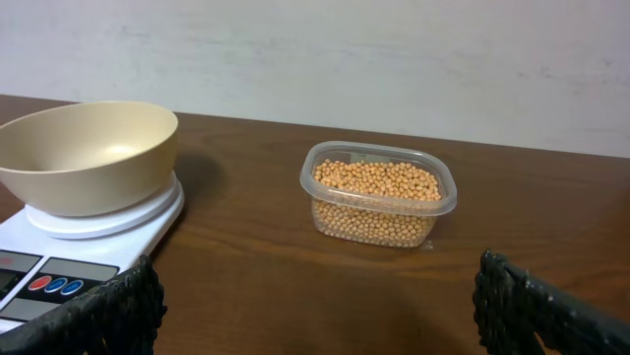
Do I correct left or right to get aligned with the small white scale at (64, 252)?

Left

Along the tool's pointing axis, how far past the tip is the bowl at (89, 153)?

28.6 centimetres

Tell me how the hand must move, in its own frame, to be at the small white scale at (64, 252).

Left 23.0 centimetres, down 11.5 centimetres, forward 16.3 centimetres

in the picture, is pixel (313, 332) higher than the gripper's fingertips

No

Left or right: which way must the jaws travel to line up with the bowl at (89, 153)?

Left

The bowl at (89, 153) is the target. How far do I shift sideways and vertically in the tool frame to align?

Left 27.1 centimetres, down 6.3 centimetres

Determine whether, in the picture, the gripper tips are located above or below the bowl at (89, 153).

Below

